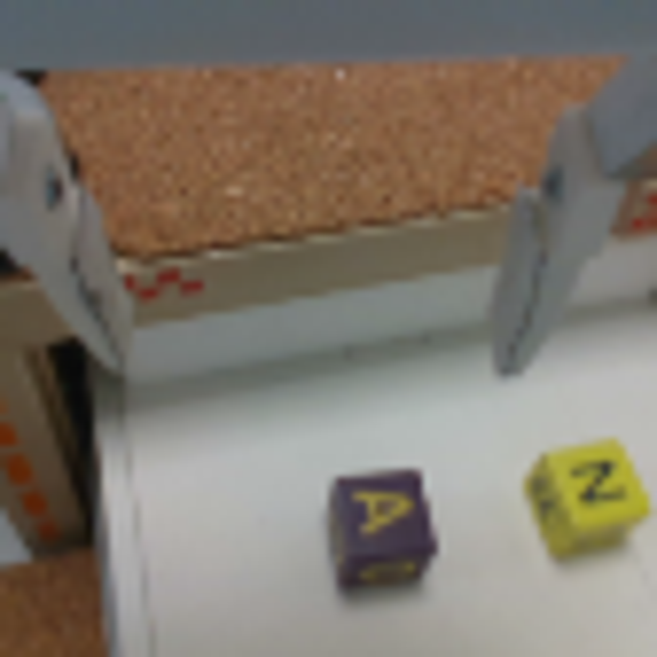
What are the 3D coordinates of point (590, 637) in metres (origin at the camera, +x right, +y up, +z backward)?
(0.104, -0.127, -0.342)

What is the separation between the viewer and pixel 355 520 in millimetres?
321

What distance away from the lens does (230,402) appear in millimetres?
383

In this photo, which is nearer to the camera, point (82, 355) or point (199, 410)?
point (199, 410)

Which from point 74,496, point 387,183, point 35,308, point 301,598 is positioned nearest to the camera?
point 35,308

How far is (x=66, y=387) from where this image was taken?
44.6cm

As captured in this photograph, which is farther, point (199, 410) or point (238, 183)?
point (199, 410)

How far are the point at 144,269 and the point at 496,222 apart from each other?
137 millimetres

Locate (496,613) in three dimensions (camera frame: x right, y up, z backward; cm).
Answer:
(6.6, -11.8, -34.3)

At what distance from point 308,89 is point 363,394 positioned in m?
0.143

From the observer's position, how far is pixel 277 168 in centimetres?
31.6

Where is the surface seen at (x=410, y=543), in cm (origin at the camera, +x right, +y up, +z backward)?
(2.8, -8.3, -31.9)

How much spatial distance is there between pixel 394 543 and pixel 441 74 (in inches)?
7.76

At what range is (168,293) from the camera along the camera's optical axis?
305 mm

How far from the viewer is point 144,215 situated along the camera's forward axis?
29.6 centimetres

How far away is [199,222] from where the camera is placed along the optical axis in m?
0.297

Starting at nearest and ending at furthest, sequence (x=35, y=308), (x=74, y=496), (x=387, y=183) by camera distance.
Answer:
(x=35, y=308) → (x=387, y=183) → (x=74, y=496)

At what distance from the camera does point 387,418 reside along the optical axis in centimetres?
38.7

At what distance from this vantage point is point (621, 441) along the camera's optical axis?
13.91 inches

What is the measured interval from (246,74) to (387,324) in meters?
0.133

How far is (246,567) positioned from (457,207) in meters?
0.170

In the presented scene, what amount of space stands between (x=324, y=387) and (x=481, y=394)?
3.00 inches

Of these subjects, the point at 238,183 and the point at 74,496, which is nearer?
the point at 238,183
